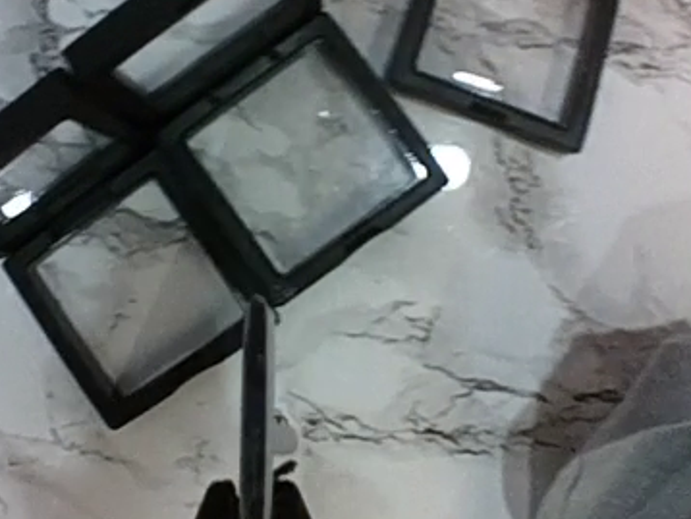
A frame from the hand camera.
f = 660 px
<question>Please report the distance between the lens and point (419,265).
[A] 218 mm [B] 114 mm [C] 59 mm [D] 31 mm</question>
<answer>[A] 218 mm</answer>
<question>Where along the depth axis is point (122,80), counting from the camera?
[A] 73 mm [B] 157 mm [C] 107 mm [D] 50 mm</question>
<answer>[B] 157 mm</answer>
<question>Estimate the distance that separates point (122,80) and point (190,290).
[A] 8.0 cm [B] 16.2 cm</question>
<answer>[A] 8.0 cm</answer>
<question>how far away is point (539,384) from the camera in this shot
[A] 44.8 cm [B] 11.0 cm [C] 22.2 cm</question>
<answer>[C] 22.2 cm</answer>
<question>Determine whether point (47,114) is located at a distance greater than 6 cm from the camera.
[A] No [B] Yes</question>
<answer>[B] Yes</answer>
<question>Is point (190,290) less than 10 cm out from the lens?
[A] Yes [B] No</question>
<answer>[B] No</answer>
